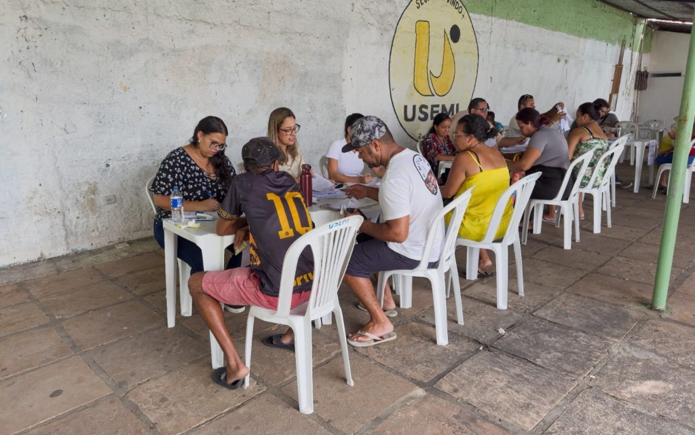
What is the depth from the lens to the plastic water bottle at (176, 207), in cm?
250.0
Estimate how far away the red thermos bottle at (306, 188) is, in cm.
285.2
